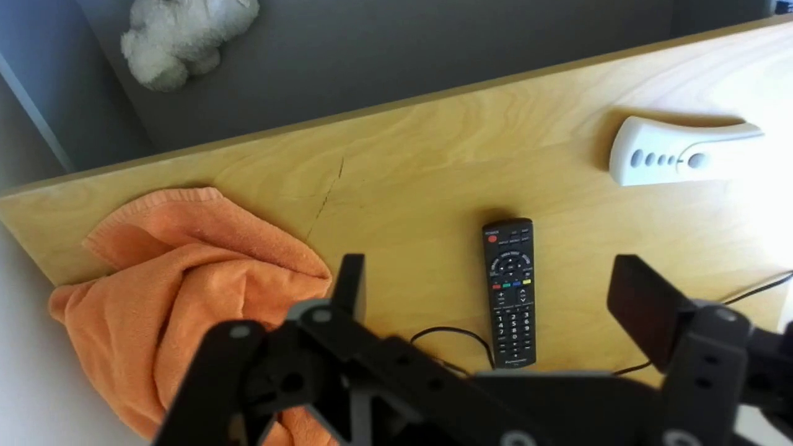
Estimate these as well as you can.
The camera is 388 millimetres above the tabletop.
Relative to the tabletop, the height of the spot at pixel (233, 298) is 67 millimetres.
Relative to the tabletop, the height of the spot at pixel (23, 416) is 86 millimetres.
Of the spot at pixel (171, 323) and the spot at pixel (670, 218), the spot at pixel (171, 323) is higher.
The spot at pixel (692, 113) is 0 millimetres above the tabletop.
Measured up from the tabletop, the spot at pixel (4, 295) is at 16 millimetres.
